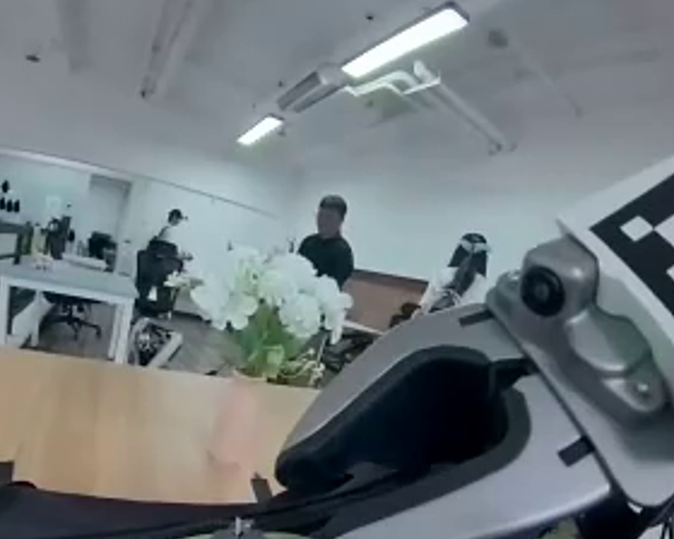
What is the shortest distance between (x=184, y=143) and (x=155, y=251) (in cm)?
244.9

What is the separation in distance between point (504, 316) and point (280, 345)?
28.2cm

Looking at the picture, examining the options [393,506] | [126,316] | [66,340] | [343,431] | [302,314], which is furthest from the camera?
[66,340]

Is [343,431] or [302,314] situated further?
[302,314]

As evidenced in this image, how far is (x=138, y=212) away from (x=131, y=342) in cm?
301.4

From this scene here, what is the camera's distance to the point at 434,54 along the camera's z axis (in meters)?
3.064

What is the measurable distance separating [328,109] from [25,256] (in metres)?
3.607

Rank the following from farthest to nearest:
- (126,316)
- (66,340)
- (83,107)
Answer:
(83,107)
(66,340)
(126,316)

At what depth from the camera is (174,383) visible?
25.37 inches

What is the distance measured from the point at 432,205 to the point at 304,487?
409.4cm

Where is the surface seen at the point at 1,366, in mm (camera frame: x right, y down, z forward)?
(-571, 143, 436)

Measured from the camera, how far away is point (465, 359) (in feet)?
0.460

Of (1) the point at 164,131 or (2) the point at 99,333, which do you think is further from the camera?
(1) the point at 164,131

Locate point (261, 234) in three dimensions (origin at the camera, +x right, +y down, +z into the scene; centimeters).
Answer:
(-115.6, -56.7, 568.4)

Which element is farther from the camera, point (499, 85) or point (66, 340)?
point (499, 85)

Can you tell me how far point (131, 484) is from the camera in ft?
0.982

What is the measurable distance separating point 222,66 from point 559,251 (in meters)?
4.856

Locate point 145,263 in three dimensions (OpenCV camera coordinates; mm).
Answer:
(-1941, -129, 3432)

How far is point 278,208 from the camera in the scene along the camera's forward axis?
19.071ft

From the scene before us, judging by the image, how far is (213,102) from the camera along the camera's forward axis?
4.992 metres

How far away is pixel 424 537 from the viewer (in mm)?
91

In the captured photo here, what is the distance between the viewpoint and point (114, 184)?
473.1cm

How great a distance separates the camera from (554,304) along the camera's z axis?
12.5 centimetres
